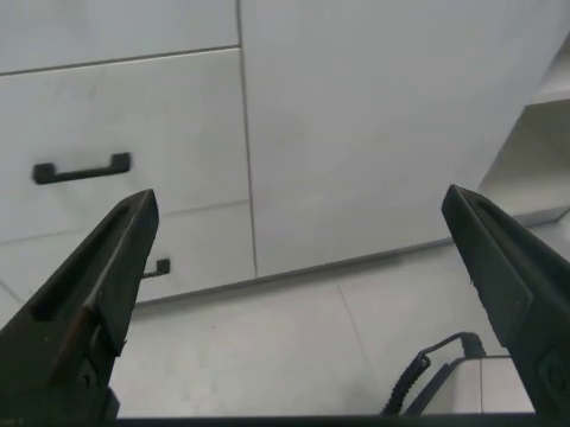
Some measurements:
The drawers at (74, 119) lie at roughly 394 millimeters from the camera.
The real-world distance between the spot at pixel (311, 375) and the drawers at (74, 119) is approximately 564 millimeters.
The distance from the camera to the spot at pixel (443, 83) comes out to 479 millimeters.
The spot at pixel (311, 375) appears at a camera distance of 703 millimeters.
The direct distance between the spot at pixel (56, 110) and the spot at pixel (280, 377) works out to 555 millimeters.
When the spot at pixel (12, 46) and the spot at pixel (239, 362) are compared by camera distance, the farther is the spot at pixel (239, 362).
